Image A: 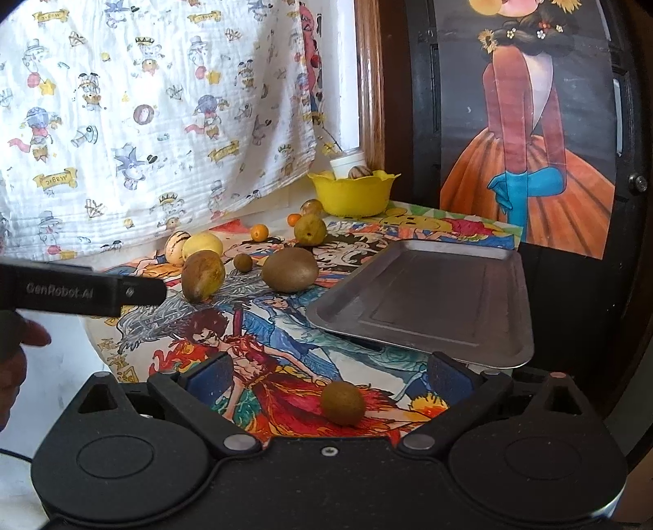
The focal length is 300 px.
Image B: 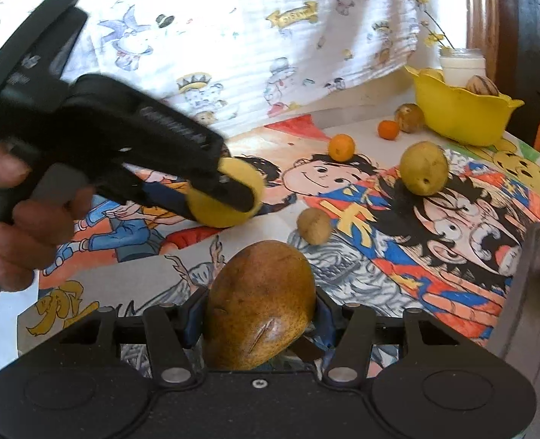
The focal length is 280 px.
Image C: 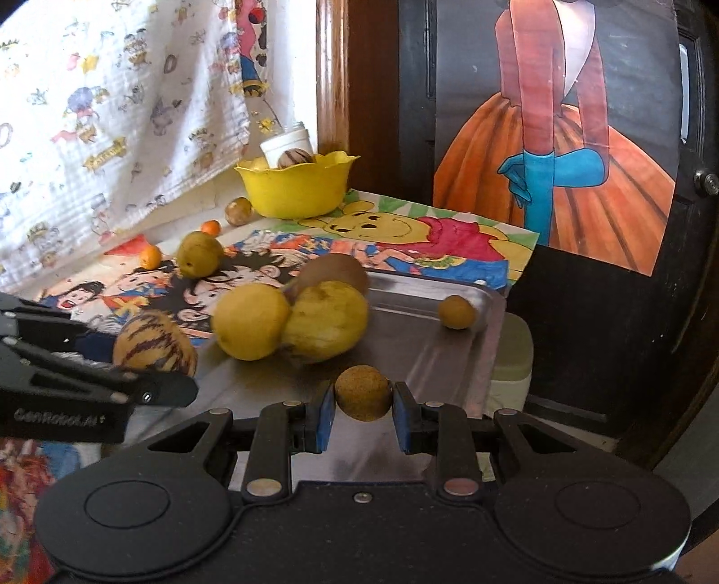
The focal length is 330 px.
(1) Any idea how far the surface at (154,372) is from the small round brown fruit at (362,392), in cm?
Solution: 10.3 cm
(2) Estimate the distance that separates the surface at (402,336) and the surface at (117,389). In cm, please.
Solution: 20.2 cm
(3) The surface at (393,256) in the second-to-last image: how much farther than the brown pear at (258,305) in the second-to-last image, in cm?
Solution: 9.5 cm
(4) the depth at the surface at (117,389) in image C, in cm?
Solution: 10.8 cm
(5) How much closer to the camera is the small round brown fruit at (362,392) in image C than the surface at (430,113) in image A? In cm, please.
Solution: 70.7 cm
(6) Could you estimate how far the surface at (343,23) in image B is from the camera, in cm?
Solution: 32.0 cm
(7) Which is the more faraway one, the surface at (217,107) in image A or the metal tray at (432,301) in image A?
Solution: the surface at (217,107) in image A
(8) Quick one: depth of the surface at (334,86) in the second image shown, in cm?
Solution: 35.8 cm
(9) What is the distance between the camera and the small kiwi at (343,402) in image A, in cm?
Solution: 17.3 cm
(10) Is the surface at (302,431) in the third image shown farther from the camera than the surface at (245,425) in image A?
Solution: no
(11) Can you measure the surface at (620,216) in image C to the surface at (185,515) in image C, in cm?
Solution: 84.4 cm
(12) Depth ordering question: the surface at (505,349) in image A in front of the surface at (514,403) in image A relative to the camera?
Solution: no
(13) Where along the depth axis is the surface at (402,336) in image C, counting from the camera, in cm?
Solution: 26.1 cm
